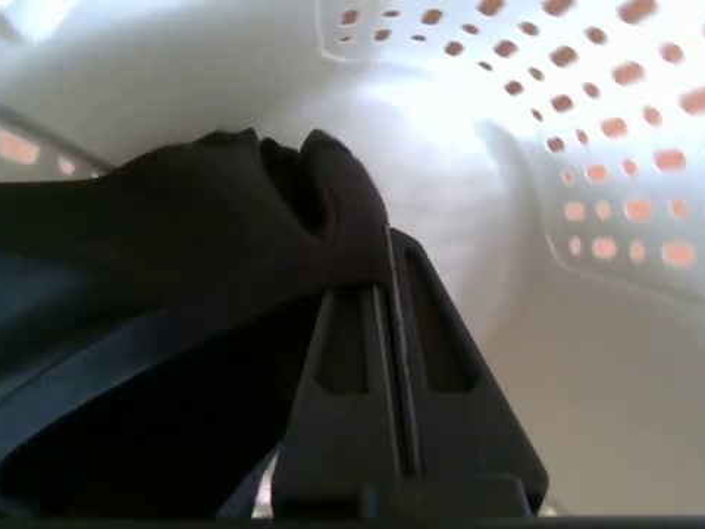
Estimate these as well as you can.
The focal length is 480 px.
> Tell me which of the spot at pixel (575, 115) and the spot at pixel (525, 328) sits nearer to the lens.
The spot at pixel (575, 115).
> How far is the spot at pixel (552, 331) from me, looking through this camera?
Around 43.6cm.
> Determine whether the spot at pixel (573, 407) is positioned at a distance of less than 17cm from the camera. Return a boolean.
False
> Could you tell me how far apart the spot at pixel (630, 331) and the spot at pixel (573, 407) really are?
Around 7.3cm.
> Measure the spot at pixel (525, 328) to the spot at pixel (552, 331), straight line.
Around 3.5cm.
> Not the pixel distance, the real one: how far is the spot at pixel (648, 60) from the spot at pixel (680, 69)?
Around 2.0cm.
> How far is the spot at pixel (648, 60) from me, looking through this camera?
Around 30.2cm.
